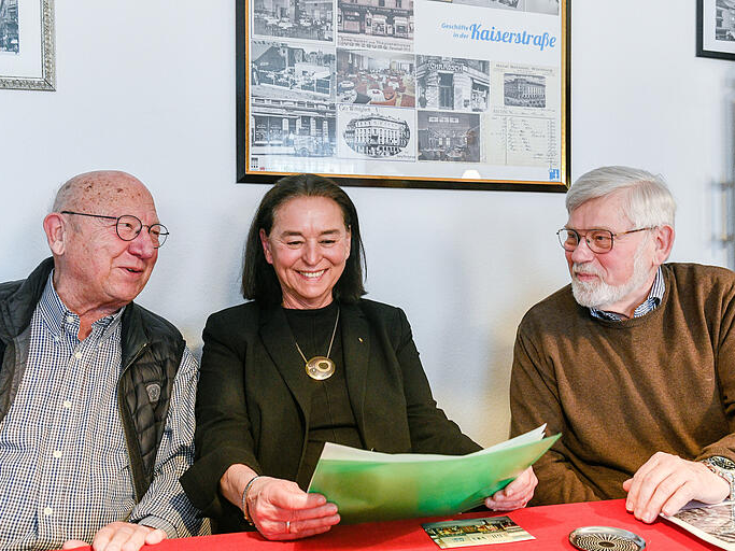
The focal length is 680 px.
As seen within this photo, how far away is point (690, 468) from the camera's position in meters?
1.16

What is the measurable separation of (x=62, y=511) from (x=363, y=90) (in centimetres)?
143

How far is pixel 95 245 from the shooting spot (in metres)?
1.57

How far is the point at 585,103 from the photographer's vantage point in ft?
7.78

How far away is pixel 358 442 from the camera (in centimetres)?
165

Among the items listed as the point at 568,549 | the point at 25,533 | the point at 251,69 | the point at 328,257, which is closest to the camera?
the point at 568,549

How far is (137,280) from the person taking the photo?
1608mm

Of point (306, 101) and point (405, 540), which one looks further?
point (306, 101)

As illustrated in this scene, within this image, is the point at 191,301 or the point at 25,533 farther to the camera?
the point at 191,301

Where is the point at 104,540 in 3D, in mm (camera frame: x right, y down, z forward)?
(-405, 409, 1064)

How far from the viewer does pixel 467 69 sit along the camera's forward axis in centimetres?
225

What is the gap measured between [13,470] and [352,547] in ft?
2.78

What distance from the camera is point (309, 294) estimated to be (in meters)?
1.71

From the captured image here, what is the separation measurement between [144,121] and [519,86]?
3.97 ft

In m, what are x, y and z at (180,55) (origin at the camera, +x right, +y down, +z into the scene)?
(-0.55, -0.65, 2.03)

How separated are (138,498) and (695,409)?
1.33 metres

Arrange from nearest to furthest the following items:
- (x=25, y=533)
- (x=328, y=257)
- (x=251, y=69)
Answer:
(x=25, y=533) < (x=328, y=257) < (x=251, y=69)

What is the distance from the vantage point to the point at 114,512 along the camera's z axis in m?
1.52

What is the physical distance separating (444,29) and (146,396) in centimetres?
146

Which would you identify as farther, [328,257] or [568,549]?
[328,257]

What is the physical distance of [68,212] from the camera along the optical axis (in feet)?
5.23

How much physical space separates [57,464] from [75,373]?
20 centimetres

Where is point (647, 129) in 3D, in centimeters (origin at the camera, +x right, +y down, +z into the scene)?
(101, -52, 243)
